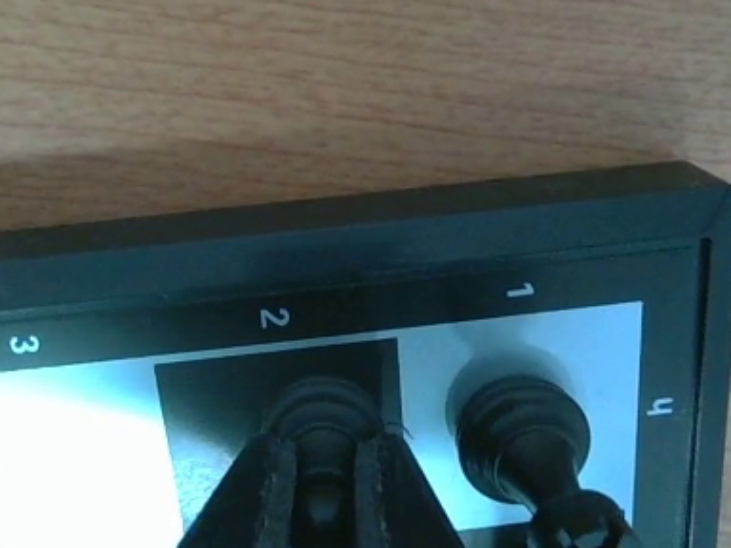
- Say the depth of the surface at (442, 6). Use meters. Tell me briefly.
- Roughly 0.100 m.
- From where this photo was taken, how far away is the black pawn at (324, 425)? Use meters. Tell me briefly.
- Depth: 0.093 m.
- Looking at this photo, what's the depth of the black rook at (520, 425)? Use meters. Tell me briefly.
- Roughly 0.096 m from the viewpoint.
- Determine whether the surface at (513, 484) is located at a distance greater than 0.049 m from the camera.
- Yes.
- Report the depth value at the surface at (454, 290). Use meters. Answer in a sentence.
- I'd estimate 0.097 m.
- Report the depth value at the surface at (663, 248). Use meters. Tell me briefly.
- 0.099 m.
